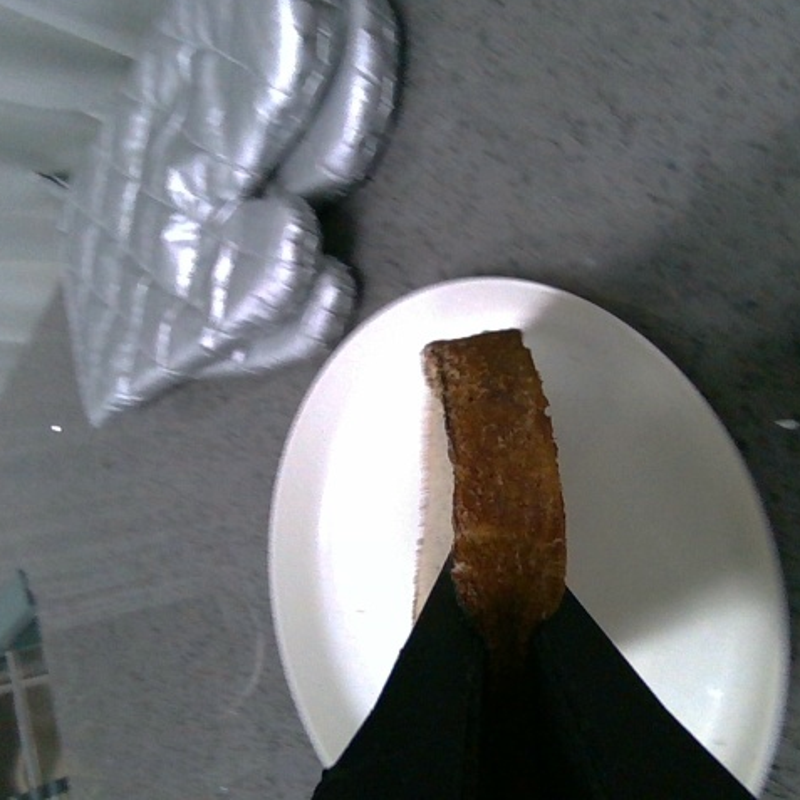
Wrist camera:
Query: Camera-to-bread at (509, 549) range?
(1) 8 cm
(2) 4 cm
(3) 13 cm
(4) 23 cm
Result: 1
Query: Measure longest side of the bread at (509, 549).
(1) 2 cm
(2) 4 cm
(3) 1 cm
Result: 2
